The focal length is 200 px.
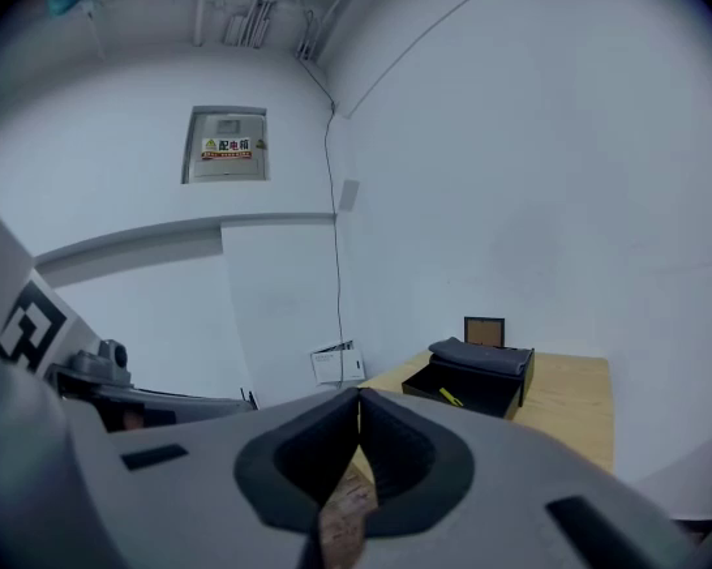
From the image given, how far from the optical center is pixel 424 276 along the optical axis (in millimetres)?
826

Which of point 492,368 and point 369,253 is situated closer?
point 492,368

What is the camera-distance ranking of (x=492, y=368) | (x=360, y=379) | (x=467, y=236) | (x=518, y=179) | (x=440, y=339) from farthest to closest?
(x=360, y=379) > (x=440, y=339) > (x=467, y=236) > (x=518, y=179) > (x=492, y=368)

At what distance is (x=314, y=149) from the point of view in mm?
1107

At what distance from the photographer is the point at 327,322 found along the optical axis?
45.24 inches

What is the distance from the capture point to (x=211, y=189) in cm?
80.9

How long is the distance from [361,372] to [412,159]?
110.5cm

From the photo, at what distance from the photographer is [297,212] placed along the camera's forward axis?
1033 millimetres

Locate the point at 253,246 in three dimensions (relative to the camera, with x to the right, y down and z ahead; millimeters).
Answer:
(-536, -205, 960)

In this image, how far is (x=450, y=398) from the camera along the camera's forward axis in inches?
15.10

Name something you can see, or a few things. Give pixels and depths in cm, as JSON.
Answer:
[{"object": "box", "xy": [470, 383], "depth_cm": 39.4}]

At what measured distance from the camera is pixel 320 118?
1134 mm

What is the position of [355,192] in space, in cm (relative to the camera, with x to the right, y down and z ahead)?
(-0.5, -55.9, 113.8)

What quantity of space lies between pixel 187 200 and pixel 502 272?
1364mm

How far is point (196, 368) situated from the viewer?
0.821 metres

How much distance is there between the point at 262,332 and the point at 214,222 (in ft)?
2.043

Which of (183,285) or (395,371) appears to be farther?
(183,285)

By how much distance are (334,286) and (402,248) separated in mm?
483
